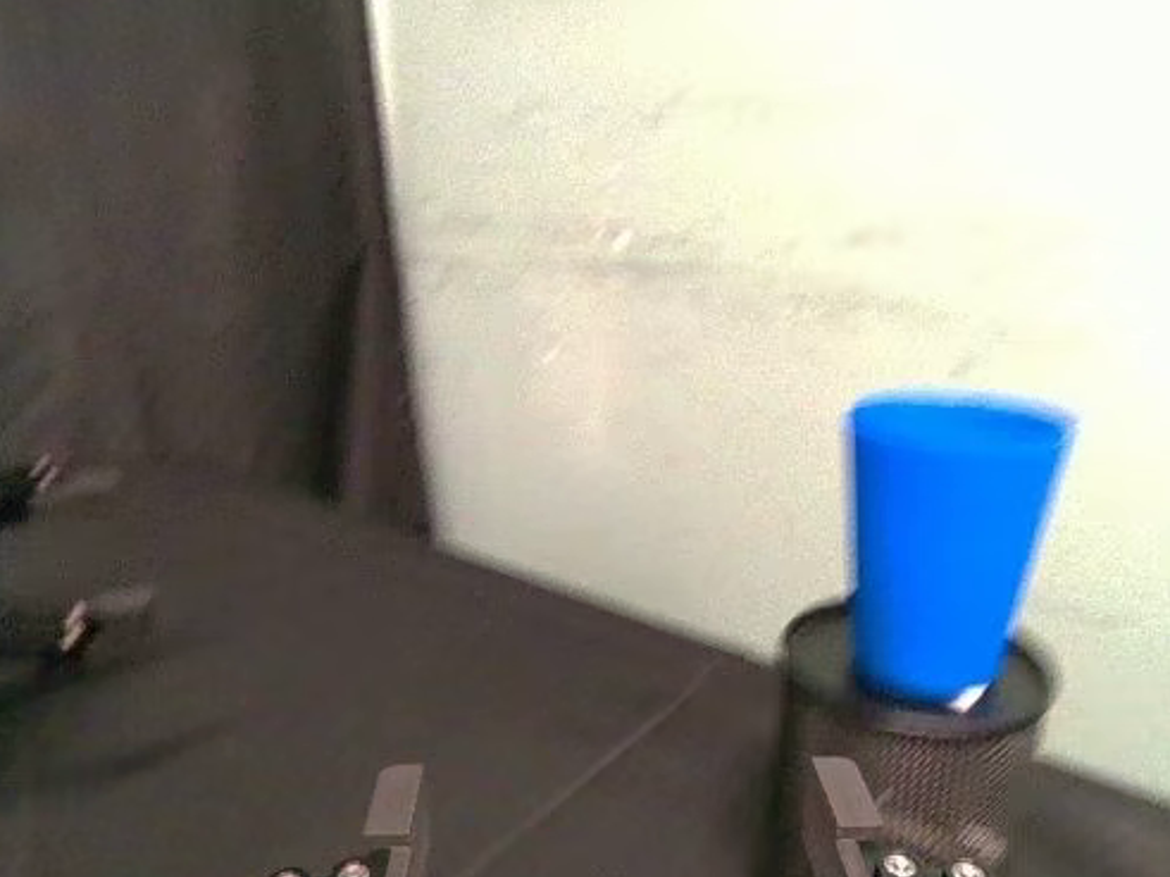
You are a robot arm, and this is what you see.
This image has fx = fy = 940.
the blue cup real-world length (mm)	98
